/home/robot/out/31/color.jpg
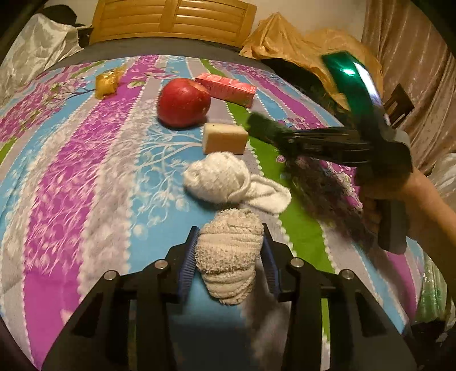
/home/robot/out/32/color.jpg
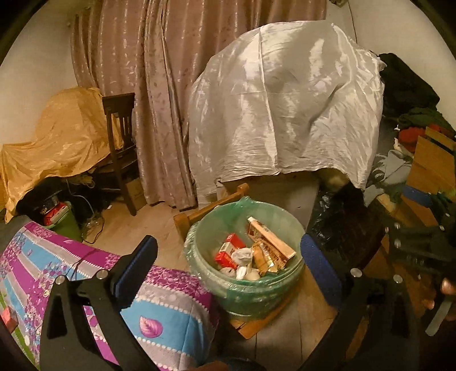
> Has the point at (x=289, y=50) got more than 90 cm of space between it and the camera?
no
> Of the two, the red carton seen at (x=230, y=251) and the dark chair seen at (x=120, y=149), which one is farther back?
dark chair
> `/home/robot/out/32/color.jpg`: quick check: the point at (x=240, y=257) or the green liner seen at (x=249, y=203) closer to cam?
point at (x=240, y=257)
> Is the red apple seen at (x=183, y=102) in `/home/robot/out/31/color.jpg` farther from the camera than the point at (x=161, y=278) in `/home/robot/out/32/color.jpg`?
no
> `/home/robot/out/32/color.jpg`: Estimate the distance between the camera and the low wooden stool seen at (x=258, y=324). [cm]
38.5
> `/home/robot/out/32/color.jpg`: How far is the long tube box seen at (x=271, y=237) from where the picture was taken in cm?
40.8
